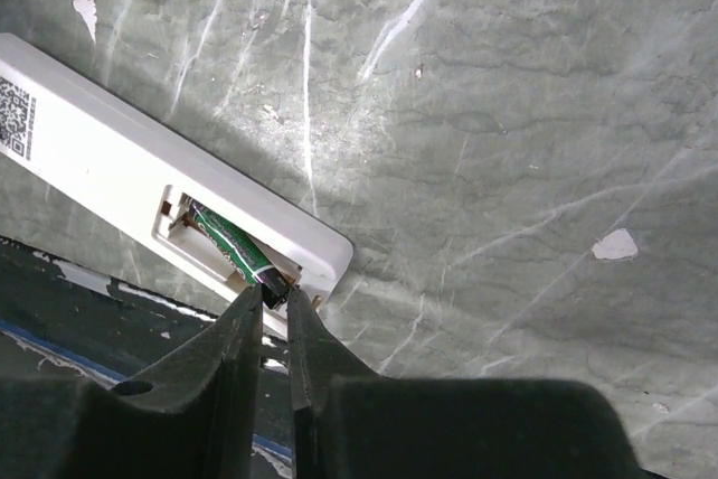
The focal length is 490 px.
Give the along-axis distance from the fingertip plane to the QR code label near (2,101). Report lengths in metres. 0.060 m.
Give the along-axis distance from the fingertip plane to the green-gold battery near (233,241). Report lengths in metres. 0.015 m.
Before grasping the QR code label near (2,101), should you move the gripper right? No.
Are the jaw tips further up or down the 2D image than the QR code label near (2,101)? Down.
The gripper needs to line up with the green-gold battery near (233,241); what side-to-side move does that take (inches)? 0.5 in to the left.
